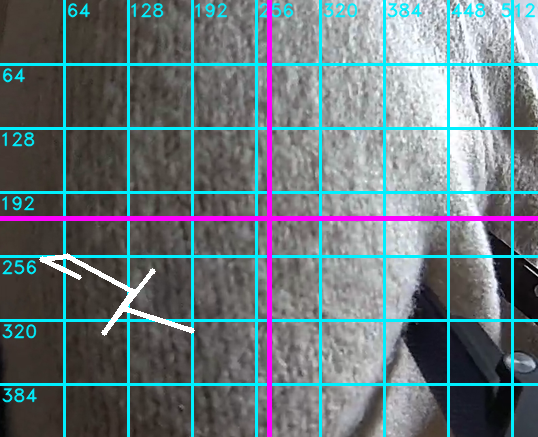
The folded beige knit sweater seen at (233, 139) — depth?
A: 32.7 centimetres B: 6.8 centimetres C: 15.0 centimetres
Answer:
B
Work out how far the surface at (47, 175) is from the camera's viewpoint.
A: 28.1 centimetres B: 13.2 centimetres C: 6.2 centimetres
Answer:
C
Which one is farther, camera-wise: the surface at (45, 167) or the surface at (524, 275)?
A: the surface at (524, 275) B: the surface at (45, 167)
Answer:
A
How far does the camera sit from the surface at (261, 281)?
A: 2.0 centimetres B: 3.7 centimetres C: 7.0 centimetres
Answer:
C
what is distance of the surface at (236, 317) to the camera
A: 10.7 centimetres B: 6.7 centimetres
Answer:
B
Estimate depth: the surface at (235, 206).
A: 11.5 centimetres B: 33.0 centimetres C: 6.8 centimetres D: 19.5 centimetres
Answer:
C
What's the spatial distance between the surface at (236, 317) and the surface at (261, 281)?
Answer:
0.7 centimetres
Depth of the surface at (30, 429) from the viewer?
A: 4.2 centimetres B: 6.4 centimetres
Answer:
B
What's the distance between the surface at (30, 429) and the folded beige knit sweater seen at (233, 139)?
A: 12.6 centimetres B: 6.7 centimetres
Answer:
B
